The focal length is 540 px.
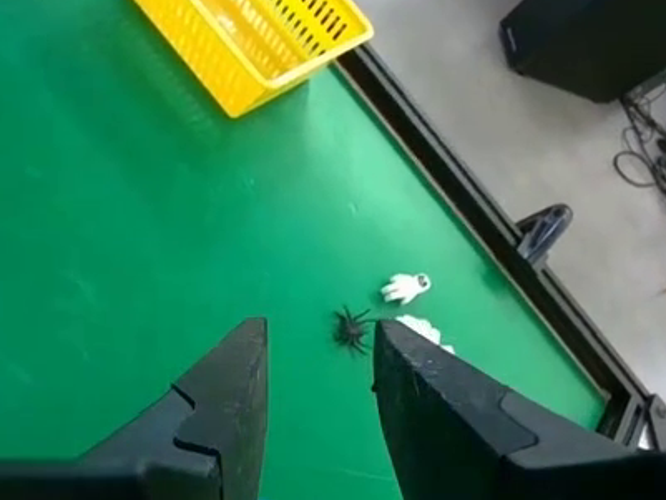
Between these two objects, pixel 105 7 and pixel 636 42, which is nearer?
pixel 105 7

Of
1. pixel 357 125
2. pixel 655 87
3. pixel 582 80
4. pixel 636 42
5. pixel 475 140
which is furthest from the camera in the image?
pixel 655 87

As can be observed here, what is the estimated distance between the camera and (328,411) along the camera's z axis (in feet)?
1.01

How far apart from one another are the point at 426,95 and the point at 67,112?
5.724 feet

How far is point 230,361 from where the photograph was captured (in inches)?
3.27

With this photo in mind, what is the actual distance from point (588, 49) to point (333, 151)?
2119mm

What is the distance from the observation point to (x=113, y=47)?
32.6cm

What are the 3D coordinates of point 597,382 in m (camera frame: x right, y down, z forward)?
(0.202, 0.102, 0.433)

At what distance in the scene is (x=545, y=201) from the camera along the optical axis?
2015 millimetres

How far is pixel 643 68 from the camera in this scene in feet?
7.48

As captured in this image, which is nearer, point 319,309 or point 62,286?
point 62,286

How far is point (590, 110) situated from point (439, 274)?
2.37 m

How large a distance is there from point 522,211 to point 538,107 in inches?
22.54

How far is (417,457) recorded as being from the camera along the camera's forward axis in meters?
0.08

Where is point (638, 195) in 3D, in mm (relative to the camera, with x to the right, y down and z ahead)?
(1258, -227, 2359)

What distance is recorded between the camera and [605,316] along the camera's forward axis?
1.93 metres

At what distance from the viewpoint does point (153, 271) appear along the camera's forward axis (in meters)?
0.28

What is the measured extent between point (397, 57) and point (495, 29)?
0.66 metres

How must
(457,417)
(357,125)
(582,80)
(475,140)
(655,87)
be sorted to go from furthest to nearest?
(655,87)
(582,80)
(475,140)
(357,125)
(457,417)

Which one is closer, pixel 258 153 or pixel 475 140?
pixel 258 153

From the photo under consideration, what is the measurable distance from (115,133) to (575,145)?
2272 mm

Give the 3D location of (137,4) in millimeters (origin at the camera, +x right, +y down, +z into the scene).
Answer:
(-130, -163, 348)

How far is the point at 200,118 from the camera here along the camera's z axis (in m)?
0.34
